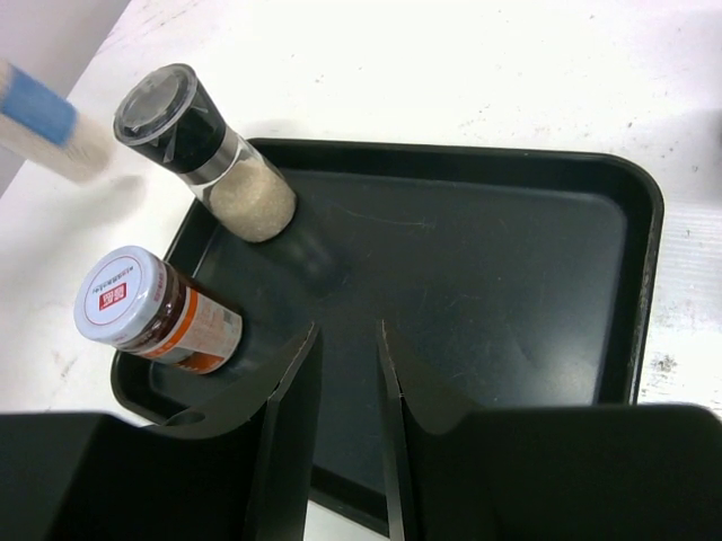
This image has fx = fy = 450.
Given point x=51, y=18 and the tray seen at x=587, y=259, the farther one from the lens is point x=51, y=18.
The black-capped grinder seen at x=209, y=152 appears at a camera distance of 284 millimeters.
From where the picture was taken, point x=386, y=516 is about 234 millimeters away.
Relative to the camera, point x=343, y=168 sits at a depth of 360 millimeters.
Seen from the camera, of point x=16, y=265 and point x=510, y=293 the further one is point x=16, y=265.
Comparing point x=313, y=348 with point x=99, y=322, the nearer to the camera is point x=313, y=348.
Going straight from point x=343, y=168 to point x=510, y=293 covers 168 millimeters.
